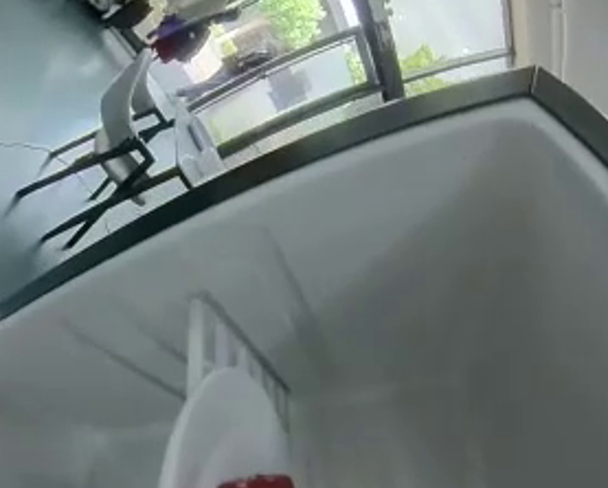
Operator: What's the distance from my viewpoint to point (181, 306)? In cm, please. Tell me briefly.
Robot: Depth: 15.7 cm.
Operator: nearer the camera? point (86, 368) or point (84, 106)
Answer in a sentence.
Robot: Point (86, 368) is the nearer one.
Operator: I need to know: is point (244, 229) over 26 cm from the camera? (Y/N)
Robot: N
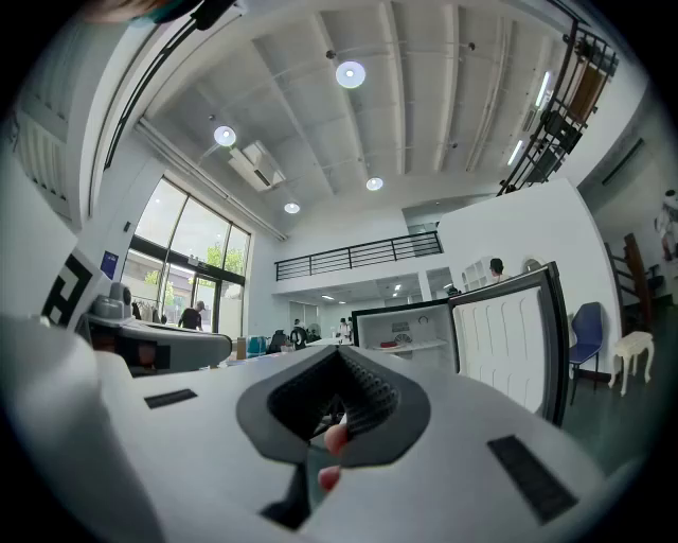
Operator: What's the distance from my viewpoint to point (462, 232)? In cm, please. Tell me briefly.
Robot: Depth: 294.2 cm.
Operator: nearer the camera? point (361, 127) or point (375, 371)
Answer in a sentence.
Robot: Point (375, 371) is the nearer one.
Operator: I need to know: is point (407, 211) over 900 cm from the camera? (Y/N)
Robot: N
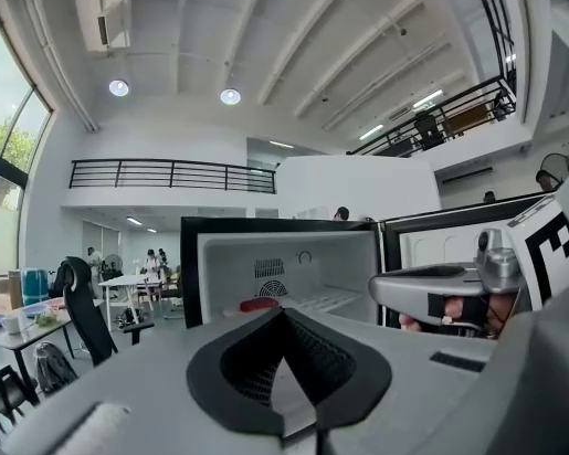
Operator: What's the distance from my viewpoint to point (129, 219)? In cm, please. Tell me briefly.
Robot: Depth: 350.0 cm.
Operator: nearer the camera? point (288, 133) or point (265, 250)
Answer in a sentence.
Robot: Point (265, 250) is the nearer one.
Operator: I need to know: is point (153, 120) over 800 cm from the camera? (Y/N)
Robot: N
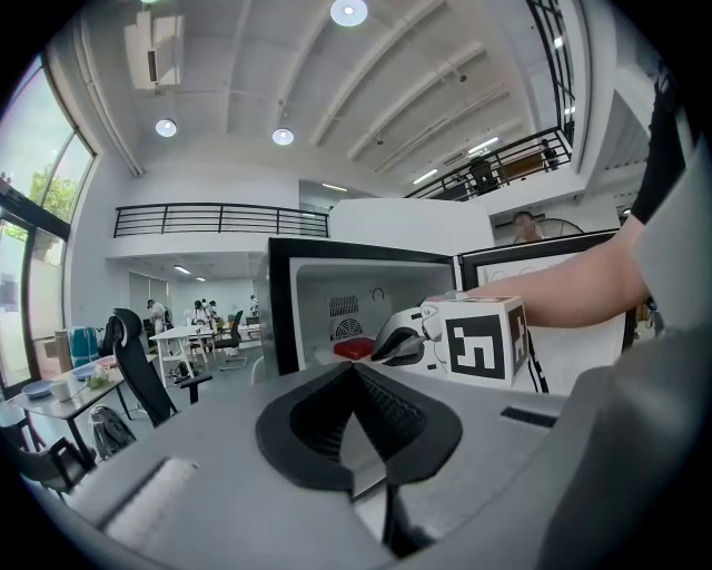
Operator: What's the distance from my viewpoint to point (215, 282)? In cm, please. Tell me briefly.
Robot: Depth: 385.8 cm.
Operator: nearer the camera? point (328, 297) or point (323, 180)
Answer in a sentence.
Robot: Point (328, 297) is the nearer one.
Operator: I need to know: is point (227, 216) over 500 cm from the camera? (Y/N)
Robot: N
